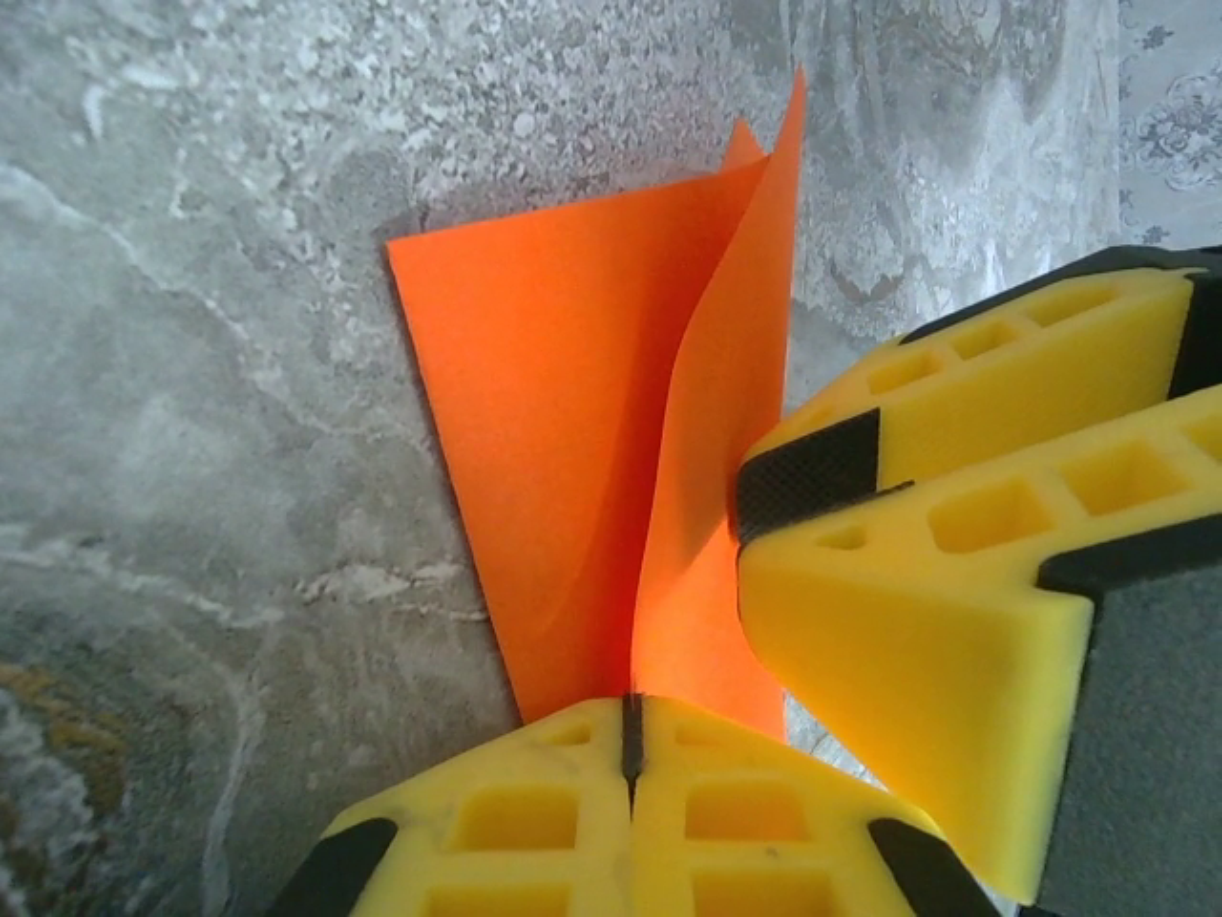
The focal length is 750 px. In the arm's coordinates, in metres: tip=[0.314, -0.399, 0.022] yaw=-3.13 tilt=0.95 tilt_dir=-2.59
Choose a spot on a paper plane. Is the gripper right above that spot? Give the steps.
Paper plane: at (556, 423)
Going straight down, the gripper lands at: (630, 741)
Error right in the picture: about -0.009 m
Error up in the picture: about 0.039 m
Picture right, in the arm's axes = (cos(yaw), sin(yaw)) = (cos(-3.13), sin(-3.13)) = (-1.000, -0.012)
Picture up, in the arm's axes = (-sin(yaw), cos(yaw)) = (0.012, -1.000)
Move = error right * picture right + error up * picture up = -0.009 * (-1.000, -0.012) + 0.039 * (0.012, -1.000) = (0.009, -0.039) m
New position = tip + move = (0.314, -0.399) + (0.009, -0.039) = (0.323, -0.438) m
Distance to move = sqrt(0.009^2 + (-0.039)^2) = 0.040 m
Lined up (within 0.02 m)? 0.040 >= 0.02, so no
